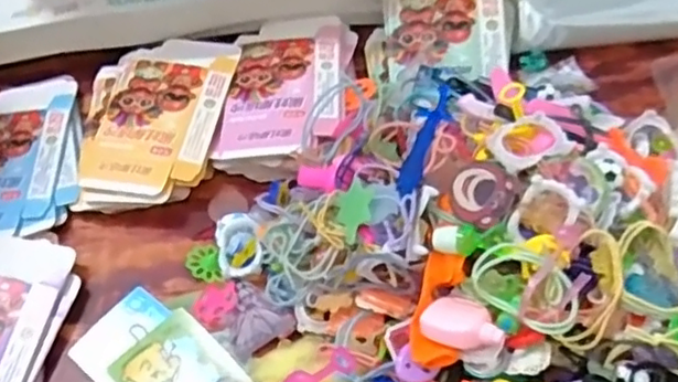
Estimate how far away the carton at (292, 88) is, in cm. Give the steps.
Edges: (211, 158), (356, 35)
Physical size: about 14.2 cm
Size in pixels = sqrt((356 - 211)^2 + (158 - 35)^2) = 190 px
Focal length: about 700 px
Depth = focal length * physical size / size in pixels = 700 * 14.2 / 190 = 52.3 cm
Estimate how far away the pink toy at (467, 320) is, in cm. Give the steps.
Edges: (422, 312), (505, 338)
Physical size: about 4.8 cm
Size in pixels = sqrt((505 - 422)^2 + (338 - 312)^2) = 87 px
Depth = focal length * physical size / size in pixels = 700 * 4.8 / 87 = 38.6 cm
